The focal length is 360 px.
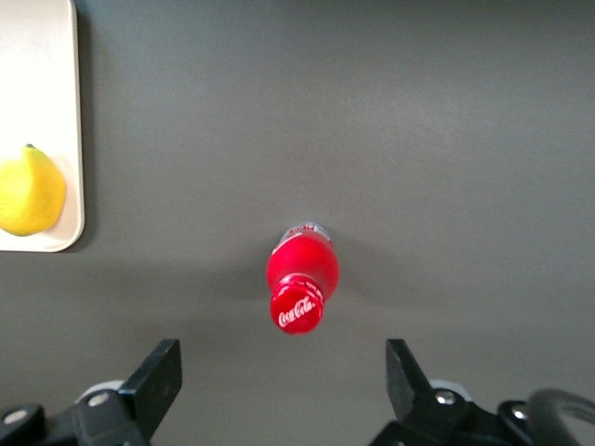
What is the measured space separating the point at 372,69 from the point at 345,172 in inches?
3.92

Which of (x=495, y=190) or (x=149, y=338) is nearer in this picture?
(x=495, y=190)

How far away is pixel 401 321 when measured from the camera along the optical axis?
1.178 feet

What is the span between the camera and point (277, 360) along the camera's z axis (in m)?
0.366

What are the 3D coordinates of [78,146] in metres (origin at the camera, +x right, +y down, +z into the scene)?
(-0.216, -0.075, 0.344)

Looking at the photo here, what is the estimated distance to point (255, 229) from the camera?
353 mm

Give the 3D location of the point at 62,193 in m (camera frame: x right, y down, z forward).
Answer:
(-0.231, -0.029, 0.343)

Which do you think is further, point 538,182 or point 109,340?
point 109,340

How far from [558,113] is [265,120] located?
27.7 centimetres

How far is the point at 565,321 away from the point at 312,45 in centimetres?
36.8

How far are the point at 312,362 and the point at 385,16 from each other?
0.344 meters

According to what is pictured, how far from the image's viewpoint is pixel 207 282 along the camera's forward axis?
36.0cm

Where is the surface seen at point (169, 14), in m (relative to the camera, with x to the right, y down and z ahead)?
(-0.125, -0.198, 0.335)

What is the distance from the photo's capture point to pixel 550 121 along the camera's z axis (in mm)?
336

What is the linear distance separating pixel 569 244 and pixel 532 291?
57mm

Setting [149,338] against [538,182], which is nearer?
[538,182]

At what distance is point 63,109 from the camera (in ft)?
1.127

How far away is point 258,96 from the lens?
34.0cm

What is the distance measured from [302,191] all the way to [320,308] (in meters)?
0.181

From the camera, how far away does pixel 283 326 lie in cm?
18.3

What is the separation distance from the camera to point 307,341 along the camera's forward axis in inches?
14.30
